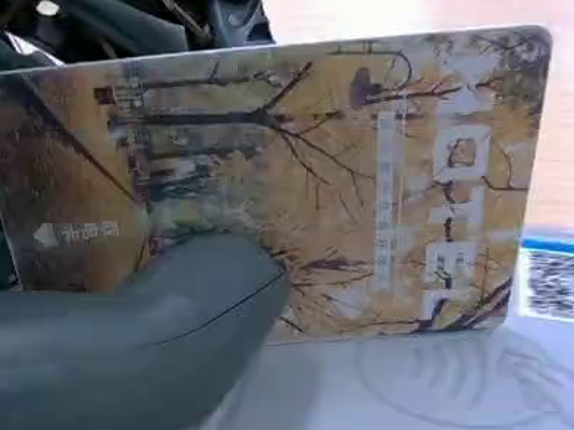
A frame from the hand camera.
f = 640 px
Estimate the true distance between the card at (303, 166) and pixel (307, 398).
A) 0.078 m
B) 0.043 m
B
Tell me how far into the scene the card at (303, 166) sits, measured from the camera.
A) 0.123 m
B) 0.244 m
A
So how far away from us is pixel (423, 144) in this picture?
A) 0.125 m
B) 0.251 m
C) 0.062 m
A
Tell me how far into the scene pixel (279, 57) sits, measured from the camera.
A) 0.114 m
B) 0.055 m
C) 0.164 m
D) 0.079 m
A
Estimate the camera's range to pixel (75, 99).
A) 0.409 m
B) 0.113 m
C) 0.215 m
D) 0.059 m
B
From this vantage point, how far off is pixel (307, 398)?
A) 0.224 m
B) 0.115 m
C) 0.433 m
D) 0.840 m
B
